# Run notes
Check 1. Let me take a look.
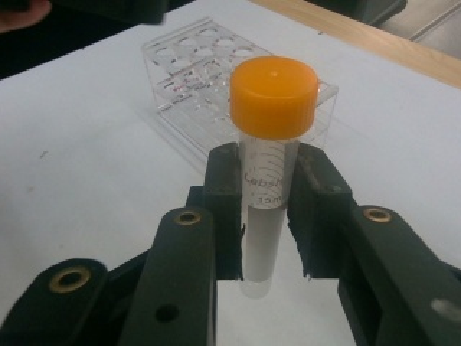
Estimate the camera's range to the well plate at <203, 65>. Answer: Approximately 25.9 centimeters
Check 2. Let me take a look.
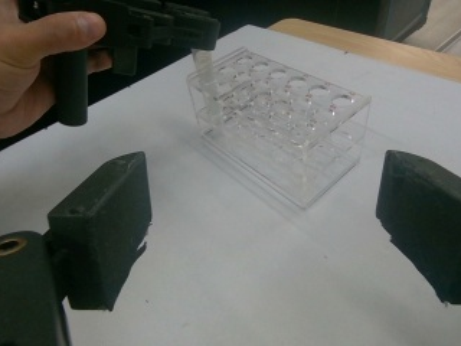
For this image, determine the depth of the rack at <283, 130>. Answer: Approximately 23.8 centimeters
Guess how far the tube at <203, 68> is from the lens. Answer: Approximately 28.5 centimeters
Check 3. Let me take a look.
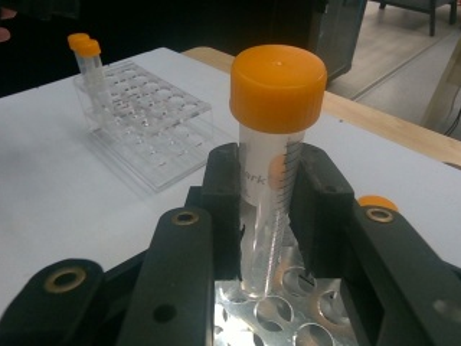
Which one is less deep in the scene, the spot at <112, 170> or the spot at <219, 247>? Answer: The spot at <219, 247>
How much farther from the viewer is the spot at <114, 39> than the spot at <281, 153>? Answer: Approximately 85.2 centimeters
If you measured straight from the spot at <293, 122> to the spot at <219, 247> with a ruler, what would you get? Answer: Approximately 3.6 centimeters
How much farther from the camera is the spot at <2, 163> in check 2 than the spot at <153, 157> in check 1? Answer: 8.7 centimeters
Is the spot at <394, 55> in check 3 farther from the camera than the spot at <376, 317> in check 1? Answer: Yes
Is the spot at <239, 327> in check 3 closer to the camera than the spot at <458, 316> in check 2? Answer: Yes
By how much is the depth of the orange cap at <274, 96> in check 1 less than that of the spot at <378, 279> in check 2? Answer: 15.1 centimeters
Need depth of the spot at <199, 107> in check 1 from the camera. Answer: Approximately 25.5 centimeters
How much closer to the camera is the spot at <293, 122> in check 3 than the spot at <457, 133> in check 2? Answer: 23.5 centimeters
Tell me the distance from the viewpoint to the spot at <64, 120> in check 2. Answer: Approximately 26.5 centimeters
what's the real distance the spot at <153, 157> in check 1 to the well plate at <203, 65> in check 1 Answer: Approximately 9.5 centimeters
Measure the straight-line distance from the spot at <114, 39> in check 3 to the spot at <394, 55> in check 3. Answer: Approximately 239.0 centimeters
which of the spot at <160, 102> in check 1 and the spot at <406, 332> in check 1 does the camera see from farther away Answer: The spot at <160, 102> in check 1
